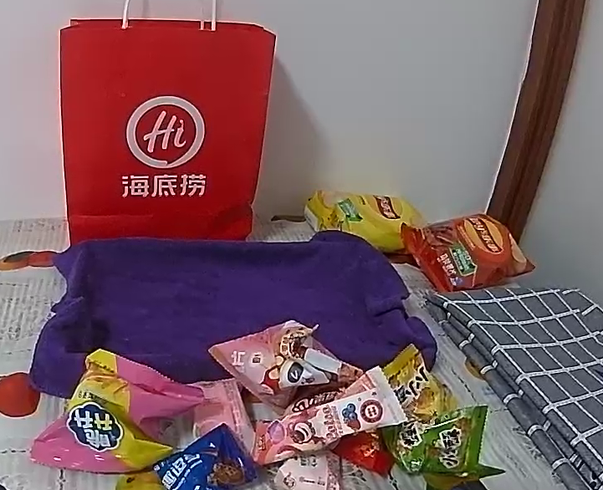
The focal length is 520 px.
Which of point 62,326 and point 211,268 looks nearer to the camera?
point 62,326

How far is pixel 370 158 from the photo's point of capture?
0.77 meters

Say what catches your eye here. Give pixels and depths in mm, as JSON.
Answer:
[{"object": "red chip bag", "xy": [468, 251], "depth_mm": 650}, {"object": "red paper bag", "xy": [167, 125], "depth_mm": 535}, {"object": "purple towel", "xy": [222, 293], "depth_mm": 541}, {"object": "yellow chip bag", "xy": [360, 213], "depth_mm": 690}, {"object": "snacks", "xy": [288, 425], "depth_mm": 326}]

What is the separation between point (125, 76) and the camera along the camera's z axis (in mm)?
493

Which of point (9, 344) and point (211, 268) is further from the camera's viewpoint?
point (211, 268)

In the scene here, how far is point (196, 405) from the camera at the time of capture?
1.182ft

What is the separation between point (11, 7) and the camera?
1.656 feet

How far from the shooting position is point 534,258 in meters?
0.83

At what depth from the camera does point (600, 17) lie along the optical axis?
2.132 feet

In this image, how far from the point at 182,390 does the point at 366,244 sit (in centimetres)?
33.5

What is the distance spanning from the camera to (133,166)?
0.55 metres

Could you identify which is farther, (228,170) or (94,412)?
(228,170)

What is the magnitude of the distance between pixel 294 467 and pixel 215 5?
53.5cm

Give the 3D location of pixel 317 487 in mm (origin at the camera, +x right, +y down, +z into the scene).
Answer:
(14, 162, 319)

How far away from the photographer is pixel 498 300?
1.934 ft

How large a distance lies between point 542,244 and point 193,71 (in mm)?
627

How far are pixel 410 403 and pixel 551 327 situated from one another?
0.28 metres

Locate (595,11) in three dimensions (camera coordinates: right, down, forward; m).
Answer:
(0.469, -0.386, 0.657)
